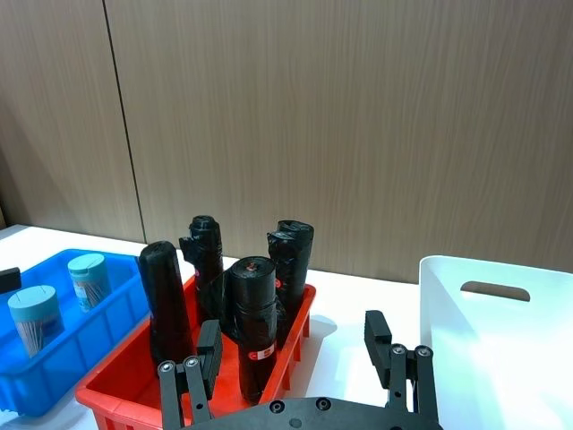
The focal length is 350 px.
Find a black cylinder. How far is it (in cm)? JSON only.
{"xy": [172, 344], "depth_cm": 39.3}
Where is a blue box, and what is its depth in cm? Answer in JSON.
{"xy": [37, 381], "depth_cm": 35.7}
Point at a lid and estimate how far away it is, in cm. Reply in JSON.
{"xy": [32, 304], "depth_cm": 41.8}
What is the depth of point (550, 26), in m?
0.427
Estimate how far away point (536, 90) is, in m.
0.454
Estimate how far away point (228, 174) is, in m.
0.643
